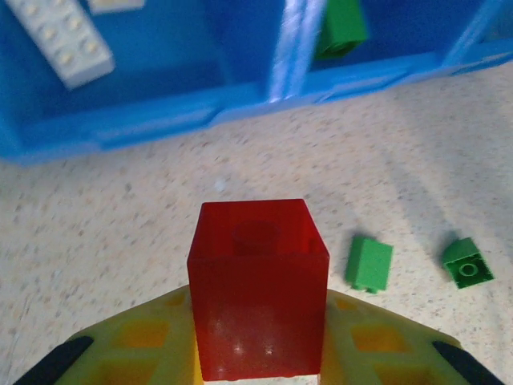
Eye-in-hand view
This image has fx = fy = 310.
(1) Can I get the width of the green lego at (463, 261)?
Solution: 3.1 cm
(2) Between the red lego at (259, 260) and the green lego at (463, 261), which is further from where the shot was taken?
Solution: the green lego
